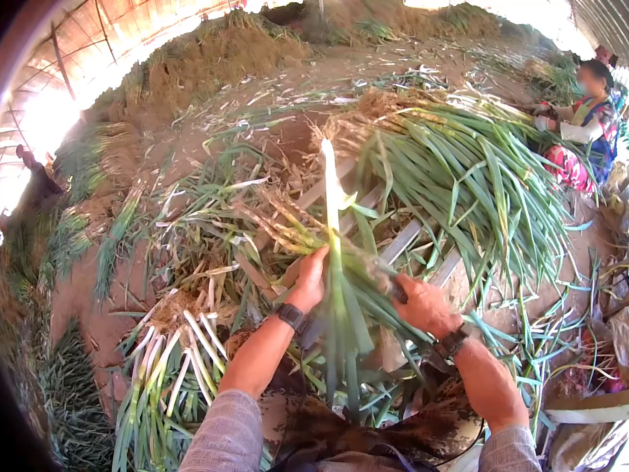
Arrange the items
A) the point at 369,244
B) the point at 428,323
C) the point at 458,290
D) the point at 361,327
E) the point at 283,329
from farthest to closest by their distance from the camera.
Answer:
the point at 458,290
the point at 369,244
the point at 361,327
the point at 283,329
the point at 428,323

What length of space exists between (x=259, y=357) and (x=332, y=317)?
199 mm

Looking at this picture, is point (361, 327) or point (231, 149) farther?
point (231, 149)

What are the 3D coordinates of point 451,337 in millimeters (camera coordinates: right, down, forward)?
(221, 170, 326)

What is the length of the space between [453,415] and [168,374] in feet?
2.983

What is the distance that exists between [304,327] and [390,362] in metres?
0.248

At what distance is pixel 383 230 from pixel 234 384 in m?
0.901

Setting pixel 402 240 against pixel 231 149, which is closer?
pixel 402 240

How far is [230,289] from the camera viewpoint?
99.2 centimetres

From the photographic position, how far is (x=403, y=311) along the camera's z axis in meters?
0.405

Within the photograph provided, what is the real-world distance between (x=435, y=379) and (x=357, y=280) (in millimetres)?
380

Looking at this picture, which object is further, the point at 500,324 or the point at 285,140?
the point at 285,140

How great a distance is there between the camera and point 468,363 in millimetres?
296

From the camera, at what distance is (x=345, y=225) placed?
730 mm

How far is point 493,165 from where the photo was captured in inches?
20.40

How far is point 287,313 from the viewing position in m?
0.434

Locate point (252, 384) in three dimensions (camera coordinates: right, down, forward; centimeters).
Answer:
(-11.6, 25.3, 35.0)

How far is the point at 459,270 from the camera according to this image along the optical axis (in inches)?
35.40

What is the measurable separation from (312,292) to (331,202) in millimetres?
217

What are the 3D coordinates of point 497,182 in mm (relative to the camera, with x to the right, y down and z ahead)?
(489, -149, 504)

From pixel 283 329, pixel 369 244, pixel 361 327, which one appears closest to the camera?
pixel 283 329

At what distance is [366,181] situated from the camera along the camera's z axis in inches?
45.93

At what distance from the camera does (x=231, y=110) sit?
187.2 cm
